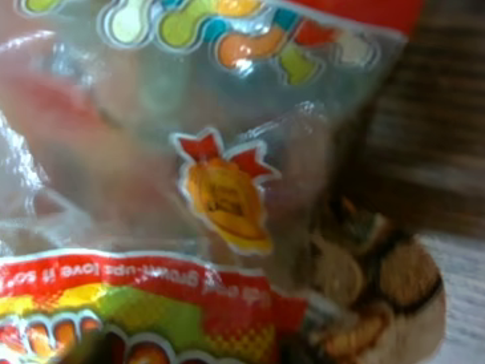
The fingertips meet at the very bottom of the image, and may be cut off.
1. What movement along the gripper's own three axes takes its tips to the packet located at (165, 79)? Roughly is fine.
left 5 mm, up 58 mm and forward 7 mm
